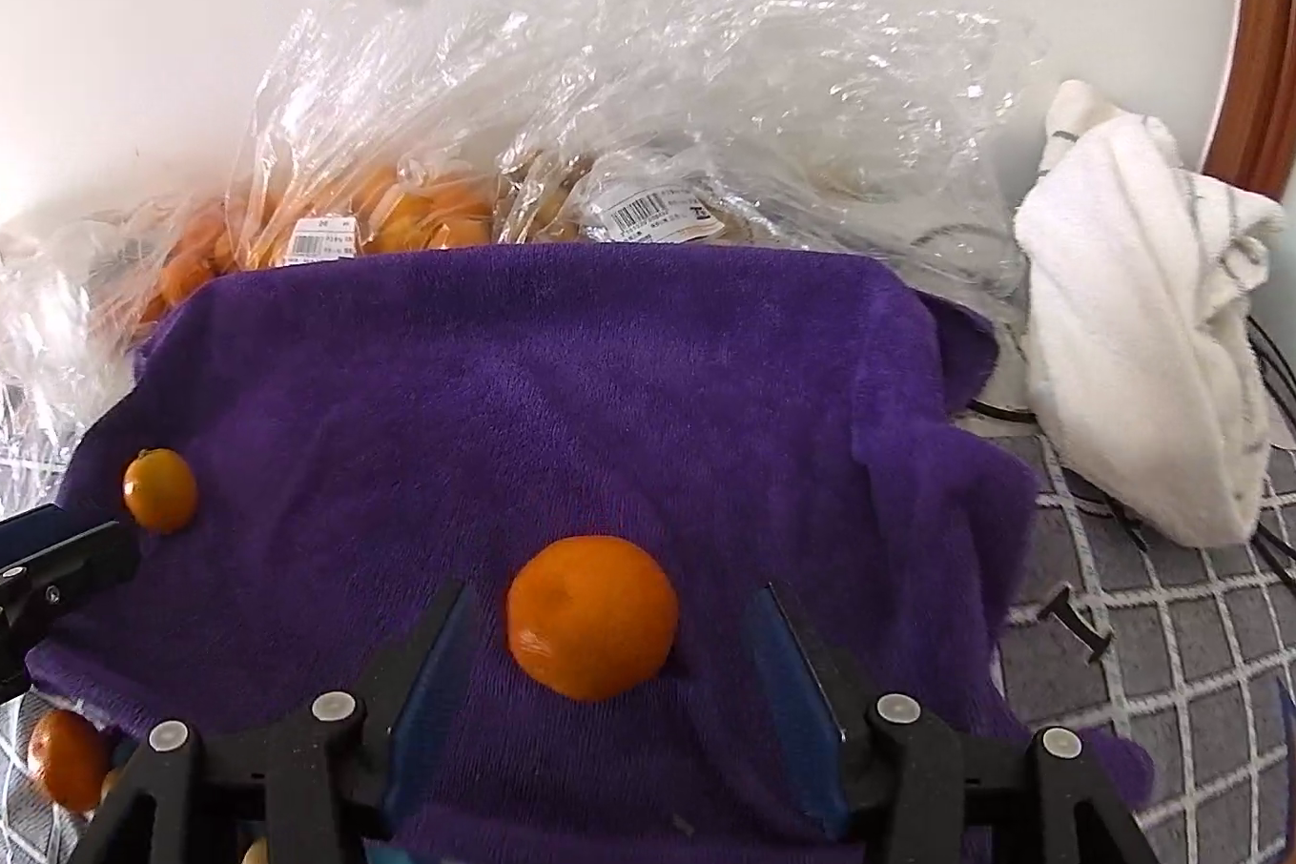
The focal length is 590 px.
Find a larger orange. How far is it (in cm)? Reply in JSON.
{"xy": [590, 610], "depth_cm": 13.1}
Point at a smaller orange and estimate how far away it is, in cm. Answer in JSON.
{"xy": [155, 485], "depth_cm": 17.7}
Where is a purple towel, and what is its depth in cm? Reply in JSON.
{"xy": [383, 425], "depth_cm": 21.7}
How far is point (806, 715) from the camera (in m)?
0.079
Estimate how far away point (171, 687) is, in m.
0.151
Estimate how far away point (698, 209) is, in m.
0.237
